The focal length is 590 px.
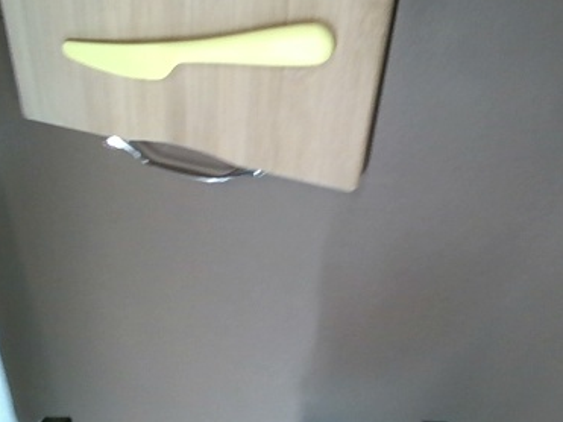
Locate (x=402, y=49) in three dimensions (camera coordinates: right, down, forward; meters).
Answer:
(0.067, -0.089, 0.322)

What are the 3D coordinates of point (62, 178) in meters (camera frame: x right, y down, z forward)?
(-0.165, -0.025, 0.447)

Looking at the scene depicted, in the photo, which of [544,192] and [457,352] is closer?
[544,192]

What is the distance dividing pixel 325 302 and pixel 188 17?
22.0 centimetres

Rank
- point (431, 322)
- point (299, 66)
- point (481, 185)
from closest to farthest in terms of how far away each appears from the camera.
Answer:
1. point (299, 66)
2. point (481, 185)
3. point (431, 322)

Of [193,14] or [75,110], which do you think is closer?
[193,14]

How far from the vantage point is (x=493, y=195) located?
13.78 inches

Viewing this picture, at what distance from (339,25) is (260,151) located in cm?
9.4

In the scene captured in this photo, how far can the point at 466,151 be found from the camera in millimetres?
341

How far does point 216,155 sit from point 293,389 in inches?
8.85

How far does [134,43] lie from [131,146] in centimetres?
7.8

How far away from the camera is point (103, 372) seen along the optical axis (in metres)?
0.564

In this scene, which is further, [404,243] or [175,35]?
[404,243]

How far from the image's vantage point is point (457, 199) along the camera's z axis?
35.9cm

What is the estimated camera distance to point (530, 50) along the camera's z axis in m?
0.303

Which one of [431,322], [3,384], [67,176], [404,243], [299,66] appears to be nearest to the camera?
[299,66]

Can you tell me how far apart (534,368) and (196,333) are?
10.40 inches

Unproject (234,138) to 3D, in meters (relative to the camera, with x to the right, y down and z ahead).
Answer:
(-0.029, -0.045, 0.368)

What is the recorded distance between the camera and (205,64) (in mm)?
345

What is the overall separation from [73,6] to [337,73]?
0.164 meters

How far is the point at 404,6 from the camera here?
311 mm

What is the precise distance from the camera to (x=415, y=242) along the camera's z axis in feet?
1.257

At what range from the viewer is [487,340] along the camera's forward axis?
0.406 m
